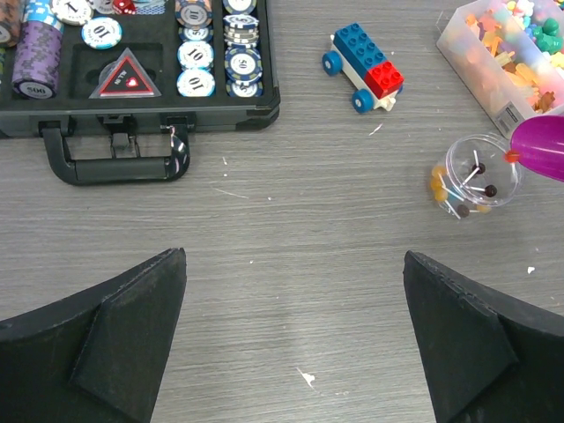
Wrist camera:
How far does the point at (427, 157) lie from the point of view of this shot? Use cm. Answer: 45.5 cm.
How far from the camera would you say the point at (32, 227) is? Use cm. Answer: 39.5 cm.
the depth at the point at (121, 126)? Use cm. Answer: 39.2 cm.
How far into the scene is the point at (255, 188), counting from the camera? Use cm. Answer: 42.6 cm.
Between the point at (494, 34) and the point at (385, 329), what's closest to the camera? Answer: The point at (385, 329).
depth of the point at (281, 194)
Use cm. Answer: 42.6 cm.
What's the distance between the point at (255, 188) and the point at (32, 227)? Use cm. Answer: 23.0 cm.
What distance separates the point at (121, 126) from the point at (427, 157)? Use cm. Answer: 34.6 cm.
